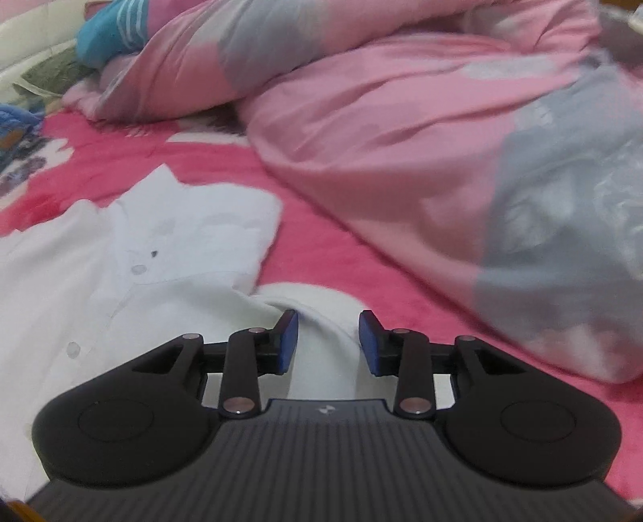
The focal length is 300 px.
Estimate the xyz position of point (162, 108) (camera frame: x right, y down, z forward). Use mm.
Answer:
(-241, -205, 359)

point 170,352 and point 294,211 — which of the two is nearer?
point 170,352

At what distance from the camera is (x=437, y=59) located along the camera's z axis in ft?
0.804

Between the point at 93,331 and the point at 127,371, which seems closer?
the point at 127,371

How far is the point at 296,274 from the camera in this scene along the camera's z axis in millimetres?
200

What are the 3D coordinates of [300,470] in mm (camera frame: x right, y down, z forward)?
(-4, 37, 40)

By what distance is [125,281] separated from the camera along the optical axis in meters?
0.172

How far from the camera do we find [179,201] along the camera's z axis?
229mm

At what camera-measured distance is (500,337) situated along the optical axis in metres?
0.167

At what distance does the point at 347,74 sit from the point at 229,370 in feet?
0.927

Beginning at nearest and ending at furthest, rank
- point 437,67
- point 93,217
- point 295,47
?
point 93,217 < point 437,67 < point 295,47

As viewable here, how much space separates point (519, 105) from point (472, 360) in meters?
0.212

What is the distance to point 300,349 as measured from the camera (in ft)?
0.480

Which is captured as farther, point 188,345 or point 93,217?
point 93,217

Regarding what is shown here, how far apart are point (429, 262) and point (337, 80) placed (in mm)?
199

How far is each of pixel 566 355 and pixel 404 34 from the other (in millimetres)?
343

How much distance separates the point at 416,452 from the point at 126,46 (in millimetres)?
603

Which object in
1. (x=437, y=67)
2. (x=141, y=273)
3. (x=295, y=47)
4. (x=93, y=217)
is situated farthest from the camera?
(x=295, y=47)

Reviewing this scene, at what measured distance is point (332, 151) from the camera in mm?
231

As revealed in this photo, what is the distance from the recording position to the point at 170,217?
0.217 metres

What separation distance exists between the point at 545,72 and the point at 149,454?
0.365m

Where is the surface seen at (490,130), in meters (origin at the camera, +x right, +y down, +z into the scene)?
(0.111, -0.079, 0.170)

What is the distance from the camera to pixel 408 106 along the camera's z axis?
0.682 ft
